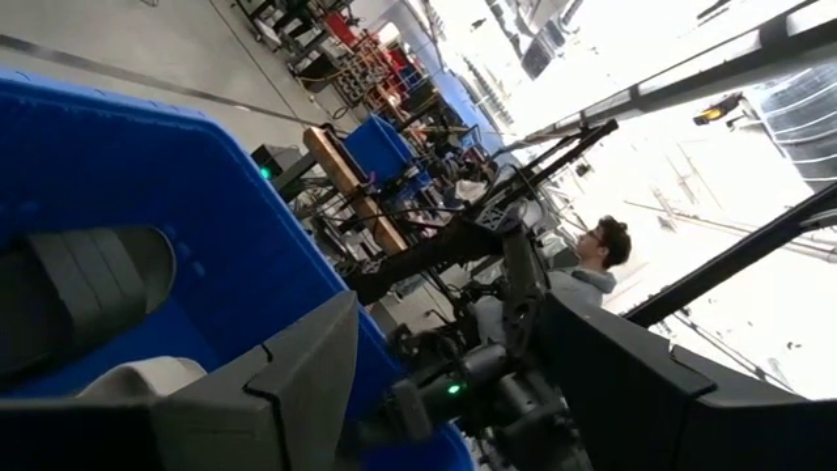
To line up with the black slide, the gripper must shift left.
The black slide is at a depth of 0.352 m.
